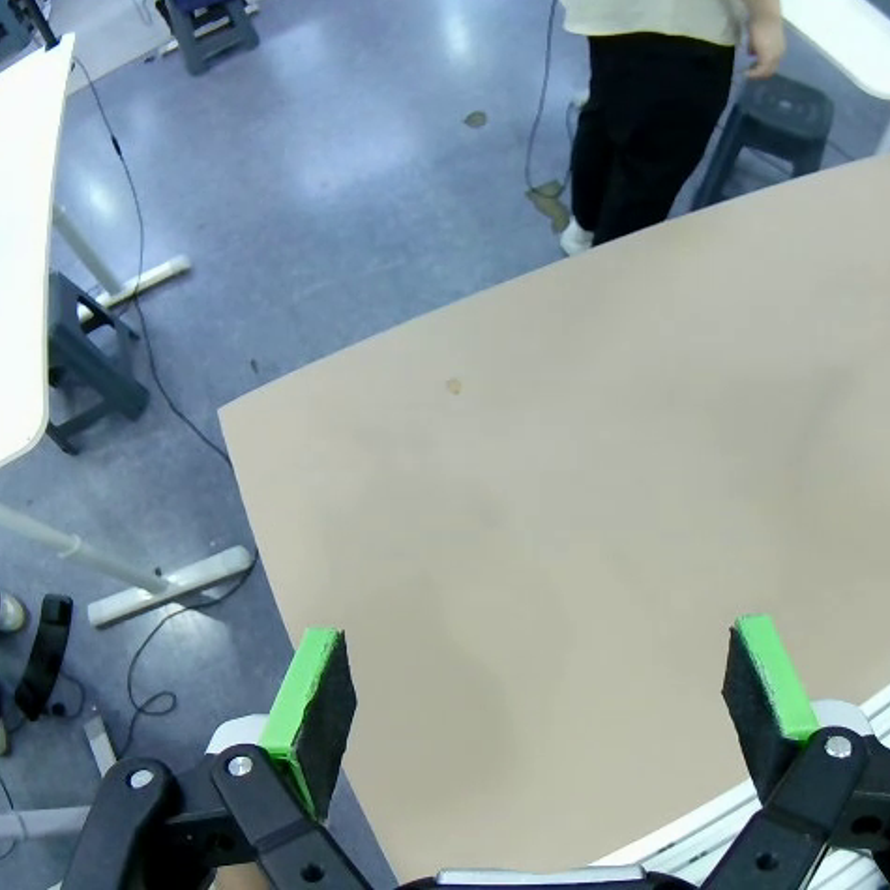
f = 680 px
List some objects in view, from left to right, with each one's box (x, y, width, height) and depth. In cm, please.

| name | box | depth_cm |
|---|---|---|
| dark gray plastic stool | [47, 272, 103, 183] | 143.2 |
| dark gray plastic stool | [693, 75, 141, 135] | 156.3 |

